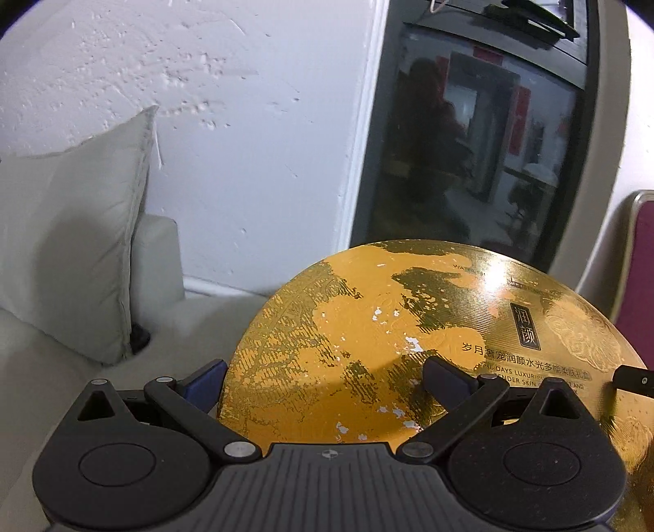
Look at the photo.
Prompt: Tell me how far into the scene the surface at x=393, y=208 sits, measured from the camera.
1) 16.2 centimeters
2) 8.2 centimeters
3) 32.1 centimeters
4) 63.6 centimeters
Response: 4

Prompt: Depth reading at the surface at x=483, y=208?
1) 32.6 centimeters
2) 60.7 centimeters
Response: 2

Prompt: Say the depth of the surface at x=441, y=138.
1) 38.5 centimeters
2) 55.5 centimeters
Response: 2

Prompt: Check whether the distance from the camera to the surface at x=82, y=336 exceeds 80 centimeters.
1) Yes
2) No
Response: 2

Prompt: Is it the surface at x=357, y=337 or the surface at x=84, y=317 that's closer to the camera?
1) the surface at x=84, y=317
2) the surface at x=357, y=337
Response: 2

Prompt: need distance the surface at x=511, y=177 to the surface at x=82, y=336
1) 55.5 centimeters
2) 92.8 centimeters
3) 33.2 centimeters
Response: 2

Prompt: Tell me the distance from the viewpoint to the surface at x=511, y=177.
1) 197.8 centimeters
2) 105.3 centimeters
3) 29.8 centimeters
4) 56.1 centimeters
Response: 4

